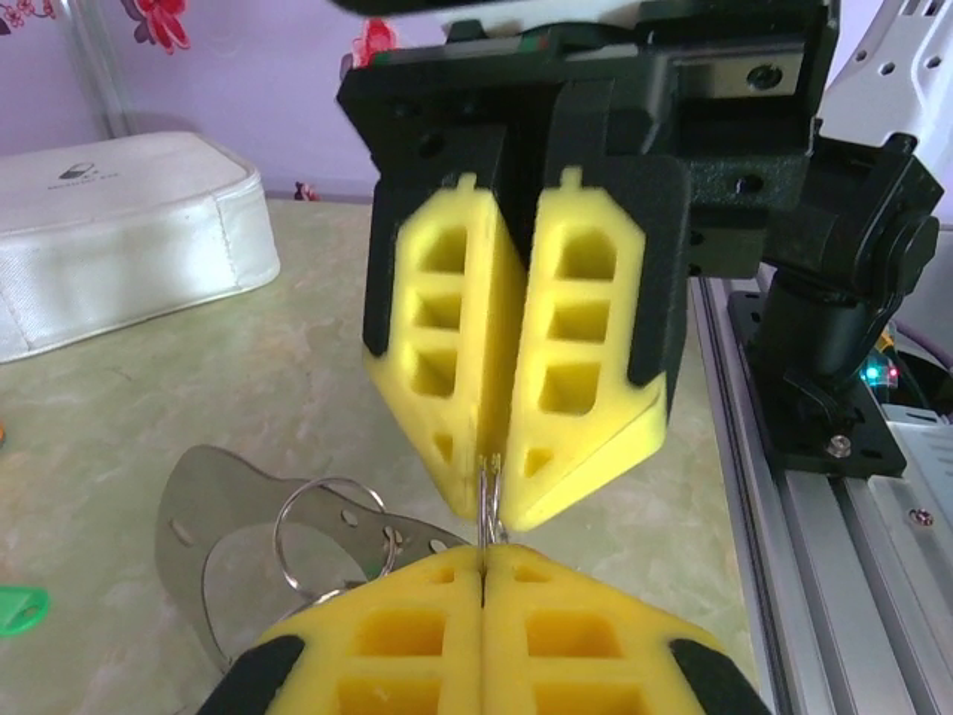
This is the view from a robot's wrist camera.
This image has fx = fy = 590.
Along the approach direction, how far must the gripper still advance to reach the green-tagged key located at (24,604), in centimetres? 9.9 cm.
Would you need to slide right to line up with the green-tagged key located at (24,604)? No.
